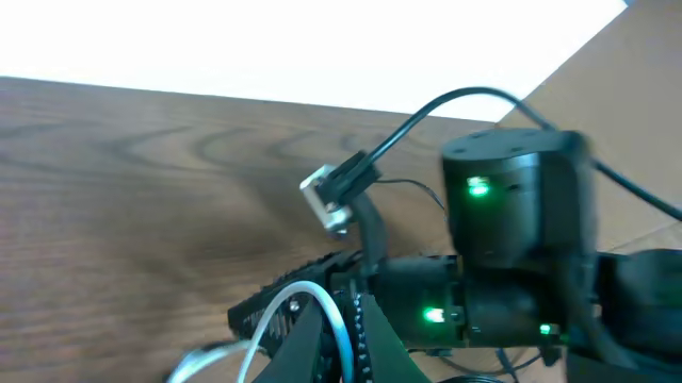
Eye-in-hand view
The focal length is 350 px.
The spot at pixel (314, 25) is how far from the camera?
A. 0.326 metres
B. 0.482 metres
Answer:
B
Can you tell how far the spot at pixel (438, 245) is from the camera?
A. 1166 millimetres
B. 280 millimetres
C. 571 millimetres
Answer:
C
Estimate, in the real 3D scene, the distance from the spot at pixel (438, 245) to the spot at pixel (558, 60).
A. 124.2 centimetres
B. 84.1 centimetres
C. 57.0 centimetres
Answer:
C
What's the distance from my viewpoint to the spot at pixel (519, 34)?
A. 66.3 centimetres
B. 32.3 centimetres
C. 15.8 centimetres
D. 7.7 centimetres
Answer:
A
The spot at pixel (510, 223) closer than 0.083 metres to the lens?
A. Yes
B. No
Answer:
B
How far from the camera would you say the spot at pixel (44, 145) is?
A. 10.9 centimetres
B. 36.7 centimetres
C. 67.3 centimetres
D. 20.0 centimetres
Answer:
B
